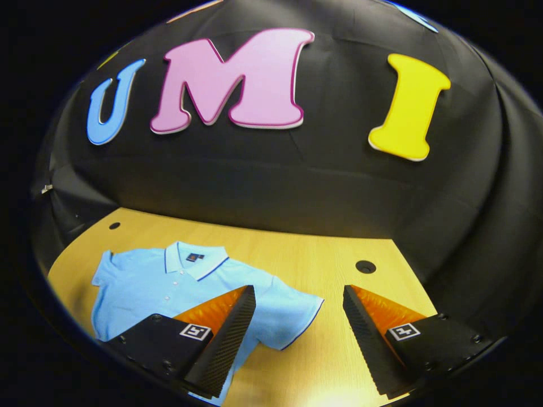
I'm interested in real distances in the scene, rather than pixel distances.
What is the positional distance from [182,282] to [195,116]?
402 mm

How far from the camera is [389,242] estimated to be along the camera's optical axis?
0.453 metres

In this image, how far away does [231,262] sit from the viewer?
39.5 cm

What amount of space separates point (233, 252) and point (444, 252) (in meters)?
0.694

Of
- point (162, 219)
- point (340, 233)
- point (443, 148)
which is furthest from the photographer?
point (162, 219)

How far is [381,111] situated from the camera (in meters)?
0.277

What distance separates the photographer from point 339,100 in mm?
287

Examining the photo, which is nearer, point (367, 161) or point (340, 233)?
point (367, 161)

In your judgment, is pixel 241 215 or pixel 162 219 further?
pixel 162 219

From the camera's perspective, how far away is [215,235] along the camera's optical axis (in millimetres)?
507

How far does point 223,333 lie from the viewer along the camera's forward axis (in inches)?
2.84

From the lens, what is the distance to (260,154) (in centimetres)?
38.0

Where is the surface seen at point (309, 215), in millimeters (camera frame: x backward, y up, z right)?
(-475, -37, 100)

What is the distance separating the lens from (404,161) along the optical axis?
328 millimetres

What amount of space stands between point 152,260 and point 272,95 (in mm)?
509

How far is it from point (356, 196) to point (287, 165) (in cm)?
19.2

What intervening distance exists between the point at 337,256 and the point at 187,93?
0.570 meters

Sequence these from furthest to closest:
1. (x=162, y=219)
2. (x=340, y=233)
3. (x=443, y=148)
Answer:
(x=162, y=219) → (x=340, y=233) → (x=443, y=148)

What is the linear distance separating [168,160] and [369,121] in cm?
49.2

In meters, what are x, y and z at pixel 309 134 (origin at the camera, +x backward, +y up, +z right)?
(-0.338, 0.160, 0.072)

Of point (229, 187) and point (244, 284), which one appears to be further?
point (229, 187)

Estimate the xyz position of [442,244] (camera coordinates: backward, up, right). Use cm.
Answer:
(-40.3, -16.1, 58.0)

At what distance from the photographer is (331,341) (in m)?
0.197
